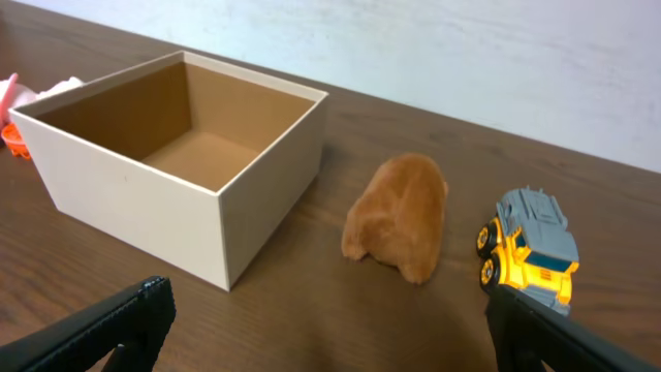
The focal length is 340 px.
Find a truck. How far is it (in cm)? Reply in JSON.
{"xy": [527, 244], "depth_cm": 25.5}
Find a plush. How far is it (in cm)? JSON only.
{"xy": [396, 217], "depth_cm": 25.8}
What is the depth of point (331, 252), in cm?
30.9
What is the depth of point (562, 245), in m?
0.25
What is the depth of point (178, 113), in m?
0.40
